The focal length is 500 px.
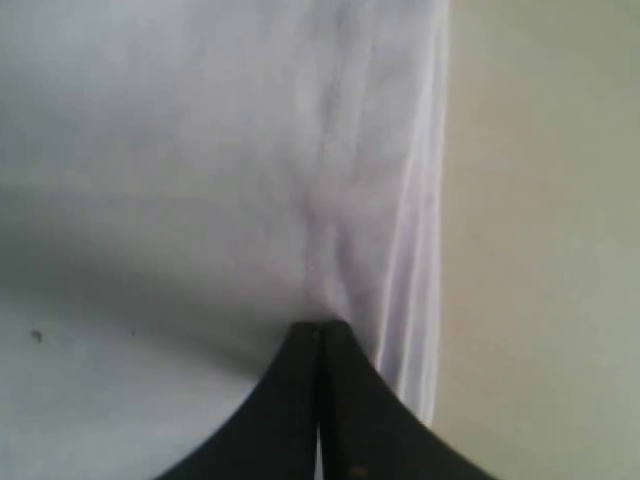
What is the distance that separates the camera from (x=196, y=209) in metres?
0.118

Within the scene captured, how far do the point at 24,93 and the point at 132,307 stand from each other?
2.16 inches

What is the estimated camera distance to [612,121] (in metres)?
0.112

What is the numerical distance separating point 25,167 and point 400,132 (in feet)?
0.283

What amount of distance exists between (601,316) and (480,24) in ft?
0.245

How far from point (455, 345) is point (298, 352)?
0.049 m

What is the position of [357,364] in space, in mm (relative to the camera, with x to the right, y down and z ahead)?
(7, 23, 96)

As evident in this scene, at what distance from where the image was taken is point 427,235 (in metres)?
0.120

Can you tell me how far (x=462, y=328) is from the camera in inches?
5.03

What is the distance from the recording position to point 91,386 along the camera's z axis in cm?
13.1

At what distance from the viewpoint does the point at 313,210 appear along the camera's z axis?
11.8 centimetres

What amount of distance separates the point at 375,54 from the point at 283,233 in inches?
1.80

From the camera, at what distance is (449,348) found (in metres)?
0.129

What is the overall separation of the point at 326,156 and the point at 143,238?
4.8 cm

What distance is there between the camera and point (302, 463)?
0.066 metres

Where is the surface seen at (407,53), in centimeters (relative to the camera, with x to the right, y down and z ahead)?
(1.9, -4.1, 10.9)

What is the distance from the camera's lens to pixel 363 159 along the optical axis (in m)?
0.115

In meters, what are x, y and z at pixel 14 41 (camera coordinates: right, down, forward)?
(-0.068, -0.045, 0.112)
